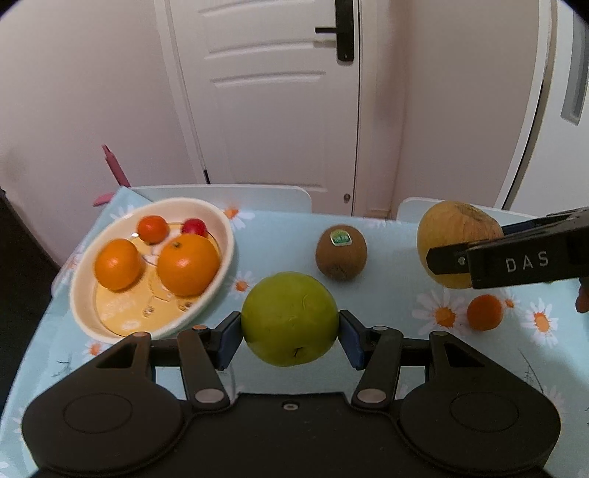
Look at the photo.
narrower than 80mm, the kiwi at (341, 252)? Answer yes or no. Yes
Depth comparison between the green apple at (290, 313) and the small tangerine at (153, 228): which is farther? Looks like the small tangerine.
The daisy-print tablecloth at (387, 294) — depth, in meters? Somewhere near 0.252m.
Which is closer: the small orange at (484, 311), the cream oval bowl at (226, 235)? the small orange
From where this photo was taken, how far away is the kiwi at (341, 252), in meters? 0.247m.
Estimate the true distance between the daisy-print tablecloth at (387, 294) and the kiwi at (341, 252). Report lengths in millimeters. It comes to 62mm.
